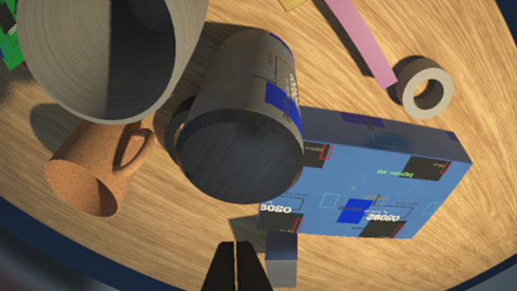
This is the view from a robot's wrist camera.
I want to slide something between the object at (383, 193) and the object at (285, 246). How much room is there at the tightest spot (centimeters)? 2.7 centimeters.
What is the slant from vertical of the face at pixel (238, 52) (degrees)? 0°.
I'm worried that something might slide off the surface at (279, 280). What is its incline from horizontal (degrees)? 0°.
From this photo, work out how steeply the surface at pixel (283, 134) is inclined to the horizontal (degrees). 44°.
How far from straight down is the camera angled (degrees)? 42°.
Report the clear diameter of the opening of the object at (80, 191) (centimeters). 8.1 centimeters.
